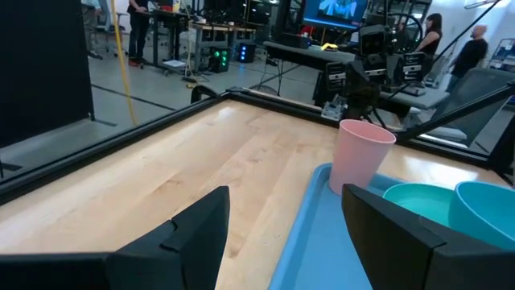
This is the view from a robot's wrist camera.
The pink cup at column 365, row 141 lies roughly 12.1 in from the fingertips.
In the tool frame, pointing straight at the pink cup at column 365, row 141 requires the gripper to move down.
